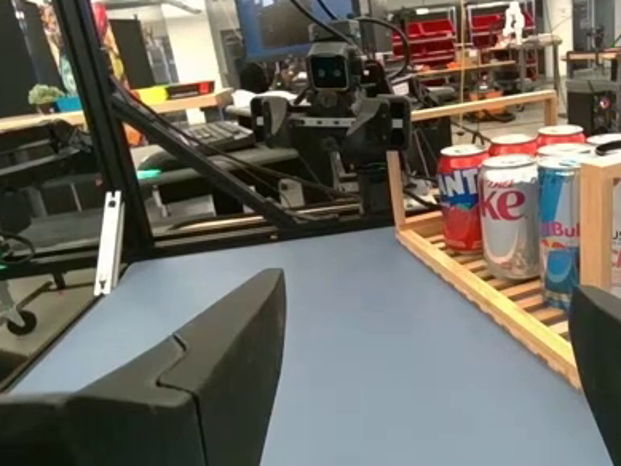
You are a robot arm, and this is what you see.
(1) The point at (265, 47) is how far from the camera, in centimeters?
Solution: 154.1 cm
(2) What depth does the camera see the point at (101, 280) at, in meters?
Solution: 0.705 m
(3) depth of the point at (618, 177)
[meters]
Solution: 0.285 m
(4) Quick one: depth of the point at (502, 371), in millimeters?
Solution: 387 mm
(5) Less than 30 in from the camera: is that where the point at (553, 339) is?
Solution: yes
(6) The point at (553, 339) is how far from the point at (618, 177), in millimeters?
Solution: 152 mm
